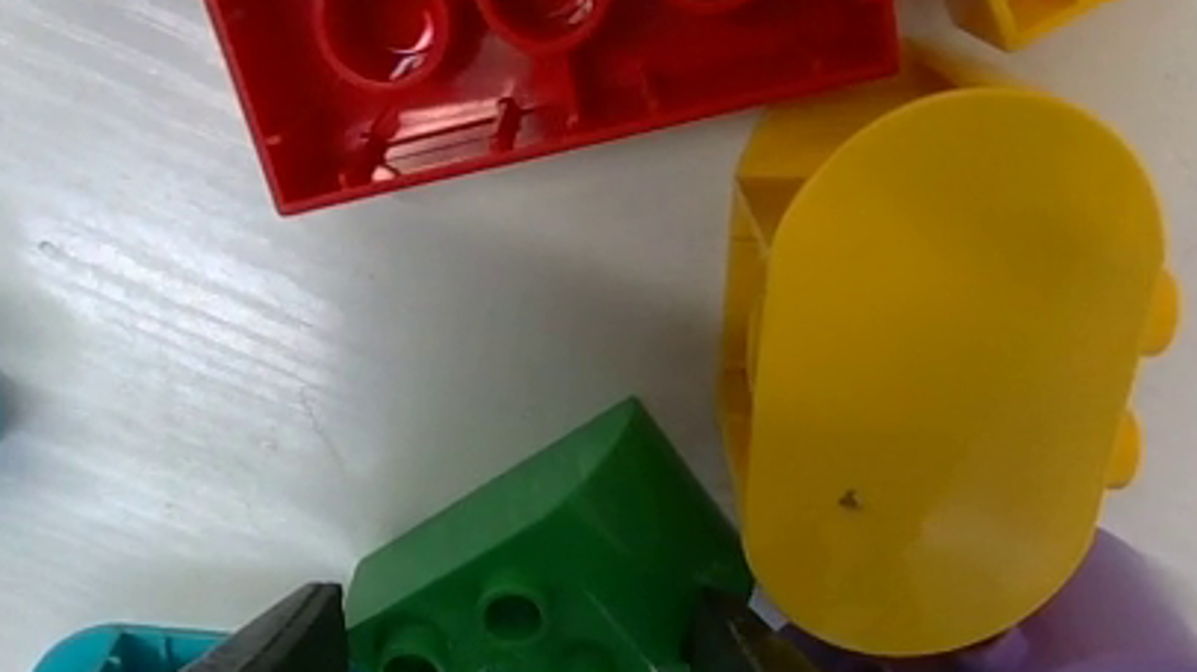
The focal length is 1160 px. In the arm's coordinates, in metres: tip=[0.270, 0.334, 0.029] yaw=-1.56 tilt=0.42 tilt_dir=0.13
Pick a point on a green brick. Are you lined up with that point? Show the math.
Green brick: pixel (523, 620)
Where the gripper would land: (514, 614)
Error right in the image ≈ 0.001 m
Error up in the image ≈ 0.002 m
Image right, in the arm's axes = (cos(yaw), sin(yaw)) = (cos(-1.56), sin(-1.56)) = (0.011, -1.000)
Image up, in the arm's axes = (-sin(yaw), cos(yaw)) = (1.000, 0.011)
Move = error right × image right + error up × image up = 0.001 × (0.011, -1.000) + 0.002 × (1.000, 0.011) = (0.002, -0.001) m
Goal = tip + move = (0.270, 0.334) + (0.002, -0.001) = (0.272, 0.333) m
Distance to move = √(0.002² + (-0.001)²) = 0.002 m
Lined up (within 0.02 m)? 0.002 < 0.02, so yes
